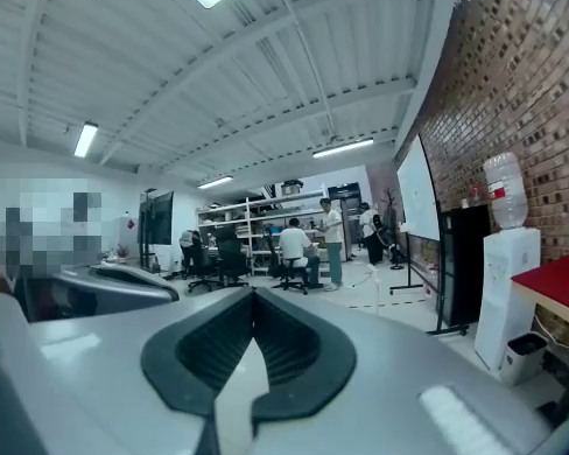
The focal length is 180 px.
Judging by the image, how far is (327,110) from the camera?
213.9 centimetres

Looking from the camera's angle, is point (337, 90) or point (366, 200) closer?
point (337, 90)

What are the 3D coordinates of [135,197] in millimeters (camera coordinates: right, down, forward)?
(-3262, -566, 3016)

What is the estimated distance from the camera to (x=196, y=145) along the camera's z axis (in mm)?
2880

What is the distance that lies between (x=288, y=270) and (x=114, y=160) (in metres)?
4.264

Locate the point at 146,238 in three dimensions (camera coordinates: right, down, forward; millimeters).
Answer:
(-1838, 208, 1947)

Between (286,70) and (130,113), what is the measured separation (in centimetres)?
226.8

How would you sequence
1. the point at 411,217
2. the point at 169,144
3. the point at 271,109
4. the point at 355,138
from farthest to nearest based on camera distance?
the point at 355,138 → the point at 169,144 → the point at 271,109 → the point at 411,217

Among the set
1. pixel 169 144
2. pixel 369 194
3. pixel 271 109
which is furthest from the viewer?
pixel 369 194

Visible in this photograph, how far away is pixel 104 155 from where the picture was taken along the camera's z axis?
7.107ft

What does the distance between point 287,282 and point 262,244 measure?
1.496 metres

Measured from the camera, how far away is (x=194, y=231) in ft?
9.651

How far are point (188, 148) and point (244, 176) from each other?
1784mm

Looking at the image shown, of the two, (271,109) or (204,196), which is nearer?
(271,109)

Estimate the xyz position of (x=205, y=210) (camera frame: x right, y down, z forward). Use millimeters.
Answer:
(-2074, -416, 4333)

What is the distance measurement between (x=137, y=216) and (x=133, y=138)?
1.733 metres

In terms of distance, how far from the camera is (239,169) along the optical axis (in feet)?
14.806

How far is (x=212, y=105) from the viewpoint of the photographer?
1946 millimetres

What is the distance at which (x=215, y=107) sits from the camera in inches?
78.90

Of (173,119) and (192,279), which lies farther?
(192,279)

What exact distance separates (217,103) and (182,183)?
2.853 m

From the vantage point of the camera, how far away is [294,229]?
2947 mm

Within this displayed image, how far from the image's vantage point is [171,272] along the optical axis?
3.708 meters
